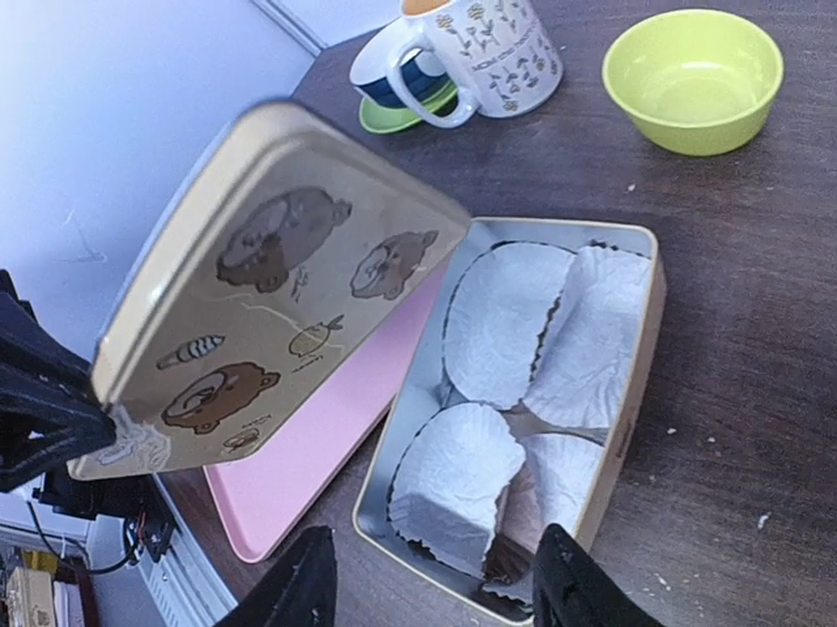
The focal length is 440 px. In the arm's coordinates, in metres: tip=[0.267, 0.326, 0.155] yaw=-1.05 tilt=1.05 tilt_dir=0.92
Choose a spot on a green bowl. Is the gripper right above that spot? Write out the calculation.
Green bowl: pixel (696, 75)
Going straight down, the gripper lands at: (588, 532)
Offset right in the picture ≈ 0.142 m
Offset up in the picture ≈ 0.256 m
Picture right, in the arm's axes = (cos(yaw), sin(yaw)) = (cos(-1.05), sin(-1.05)) = (0.498, -0.867)
Picture up, in the arm's axes = (-sin(yaw), cos(yaw)) = (0.867, 0.498)
Move = offset right × picture right + offset up × picture up = 0.142 × (0.498, -0.867) + 0.256 × (0.867, 0.498) = (0.293, 0.004) m
Goal = tip + move = (0.267, 0.326) + (0.293, 0.004) = (0.560, 0.330) m
Length of the move = √(0.293² + 0.004²) = 0.293 m
Lined up (within 0.02 m)? 0.293 ≥ 0.02, so no
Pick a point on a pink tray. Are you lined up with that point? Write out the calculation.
Pink tray: pixel (263, 493)
Going straight down, the gripper lands at: (588, 532)
Offset right in the picture ≈ -0.265 m
Offset up in the picture ≈ 0.034 m
Picture right, in the arm's axes = (cos(yaw), sin(yaw)) = (cos(-1.05), sin(-1.05)) = (0.498, -0.867)
Picture up, in the arm's axes = (-sin(yaw), cos(yaw)) = (0.867, 0.498)
Move = offset right × picture right + offset up × picture up = -0.265 × (0.498, -0.867) + 0.034 × (0.867, 0.498) = (-0.102, 0.247) m
Goal = tip + move = (0.267, 0.326) + (-0.102, 0.247) = (0.165, 0.573) m
Length of the move = √((-0.102)² + 0.247²) = 0.267 m
Lined up (within 0.02 m)? 0.267 ≥ 0.02, so no
